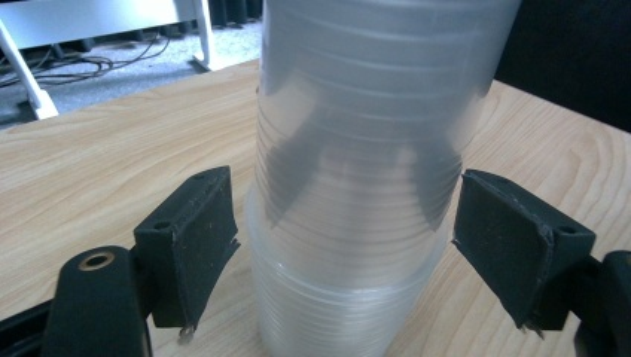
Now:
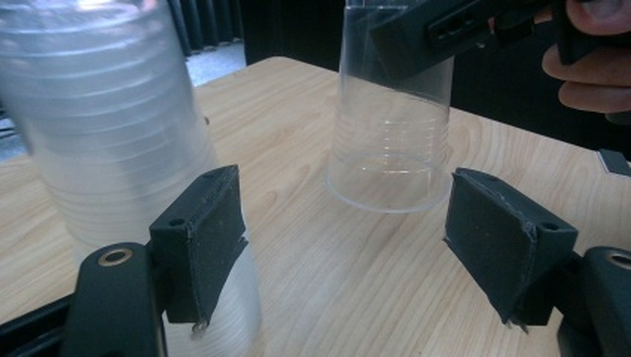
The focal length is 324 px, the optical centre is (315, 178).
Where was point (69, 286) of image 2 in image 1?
hidden
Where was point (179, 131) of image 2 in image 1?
[464, 90]
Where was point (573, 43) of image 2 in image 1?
moved
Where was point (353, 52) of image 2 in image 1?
moved
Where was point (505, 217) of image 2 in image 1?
on the gripper
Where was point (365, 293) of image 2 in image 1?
[503, 315]
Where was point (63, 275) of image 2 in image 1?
hidden
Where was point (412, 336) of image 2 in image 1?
out of view
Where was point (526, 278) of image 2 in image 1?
on the gripper
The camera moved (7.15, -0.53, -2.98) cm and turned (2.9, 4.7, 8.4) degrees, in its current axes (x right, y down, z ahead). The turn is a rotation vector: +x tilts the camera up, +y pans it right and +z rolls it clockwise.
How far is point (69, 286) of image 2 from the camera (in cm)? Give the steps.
Same point in image 1: hidden, so can't triangulate
Depth ≈ 22.3 cm
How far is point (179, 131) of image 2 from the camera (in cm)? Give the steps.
Same point in image 1: (464, 90)
Lens distortion: small
With the camera's turn undone = (464, 90) rotated by (-2.9, -4.7, -8.4) degrees = (419, 92)
Disparity in x = 419 - 179 = 240 px
Pixels from centre = 419 - 315 = 104 px
Depth = (focal length * move right - pixels from centre * move ahead) / disparity = (324 * 7.15 - 104 * (-2.98)) / 240 = (2316.6 - (-309.92)) / 240 = 2626.52 / 240 = 10.9 cm
